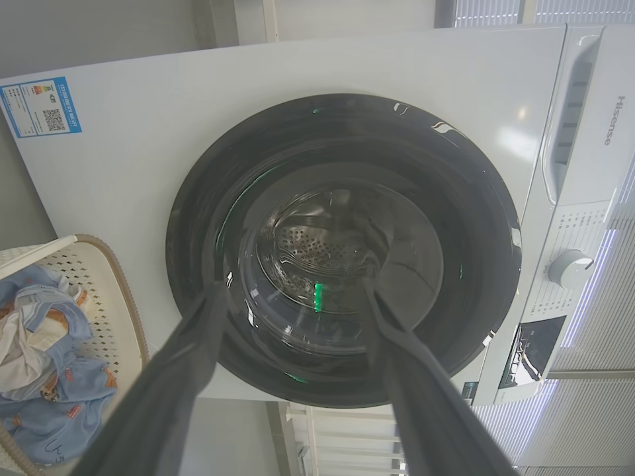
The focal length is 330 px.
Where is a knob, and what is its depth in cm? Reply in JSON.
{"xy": [570, 268], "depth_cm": 41.2}
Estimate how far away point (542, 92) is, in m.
0.335
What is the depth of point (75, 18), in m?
0.567
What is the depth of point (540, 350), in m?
0.491
